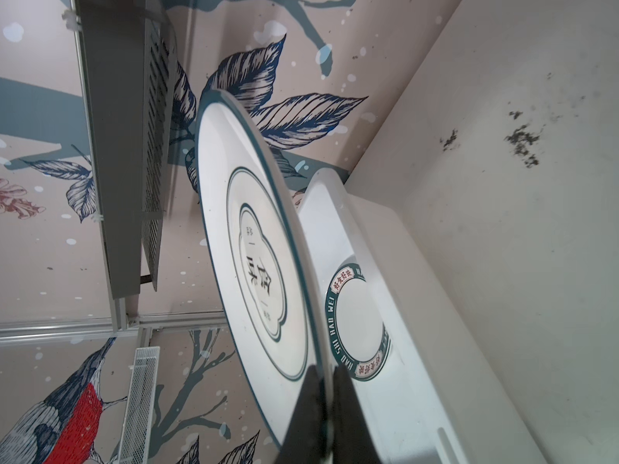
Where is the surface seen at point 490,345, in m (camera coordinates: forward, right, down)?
(0.276, 0.200, 0.117)

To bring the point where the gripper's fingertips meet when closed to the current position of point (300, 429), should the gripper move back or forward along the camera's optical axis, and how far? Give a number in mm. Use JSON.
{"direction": "back", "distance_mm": 29}

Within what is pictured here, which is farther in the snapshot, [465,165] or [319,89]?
[319,89]

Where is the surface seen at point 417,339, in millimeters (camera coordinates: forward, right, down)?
(203, 87, 80)

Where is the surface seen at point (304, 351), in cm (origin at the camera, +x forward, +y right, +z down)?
(13.6, -0.2, 5.8)

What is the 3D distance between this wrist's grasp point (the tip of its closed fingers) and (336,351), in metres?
0.439

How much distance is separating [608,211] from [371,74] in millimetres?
349

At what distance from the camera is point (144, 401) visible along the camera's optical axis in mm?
691

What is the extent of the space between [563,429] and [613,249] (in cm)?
15.3

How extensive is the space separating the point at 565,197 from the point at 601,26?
0.484ft

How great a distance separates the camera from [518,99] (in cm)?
27.3

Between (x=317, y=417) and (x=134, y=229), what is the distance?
1.167 feet

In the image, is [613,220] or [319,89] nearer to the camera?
[613,220]

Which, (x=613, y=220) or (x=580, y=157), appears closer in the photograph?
(x=613, y=220)

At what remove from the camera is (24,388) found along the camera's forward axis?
2.166 feet

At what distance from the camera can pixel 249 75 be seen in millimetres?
396

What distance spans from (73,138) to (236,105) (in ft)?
1.495

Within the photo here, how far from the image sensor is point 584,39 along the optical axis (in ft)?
0.743

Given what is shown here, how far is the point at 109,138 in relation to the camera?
0.254 metres

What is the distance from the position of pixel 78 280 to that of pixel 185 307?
10.95 inches

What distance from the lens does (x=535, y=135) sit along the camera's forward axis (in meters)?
0.255

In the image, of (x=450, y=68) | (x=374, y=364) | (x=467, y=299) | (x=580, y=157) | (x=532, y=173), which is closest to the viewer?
(x=580, y=157)

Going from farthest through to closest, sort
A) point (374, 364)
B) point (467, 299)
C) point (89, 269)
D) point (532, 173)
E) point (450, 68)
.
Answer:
point (89, 269) → point (374, 364) → point (450, 68) → point (467, 299) → point (532, 173)

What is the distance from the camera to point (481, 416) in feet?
0.670

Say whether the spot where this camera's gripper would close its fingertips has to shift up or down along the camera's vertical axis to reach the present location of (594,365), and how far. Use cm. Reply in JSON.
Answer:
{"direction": "down", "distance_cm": 5.6}

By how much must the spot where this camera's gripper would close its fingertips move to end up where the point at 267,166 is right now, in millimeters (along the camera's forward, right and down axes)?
(-7, -19, -70)

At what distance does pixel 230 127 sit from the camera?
0.442 feet
